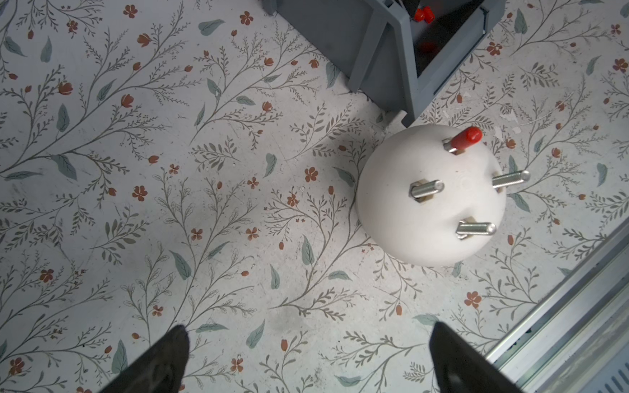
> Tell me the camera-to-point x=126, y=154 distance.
275 mm
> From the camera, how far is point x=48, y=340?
249 mm
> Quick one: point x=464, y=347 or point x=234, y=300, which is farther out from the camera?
point x=234, y=300
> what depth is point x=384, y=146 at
211 mm
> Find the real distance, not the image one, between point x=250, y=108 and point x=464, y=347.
286 mm
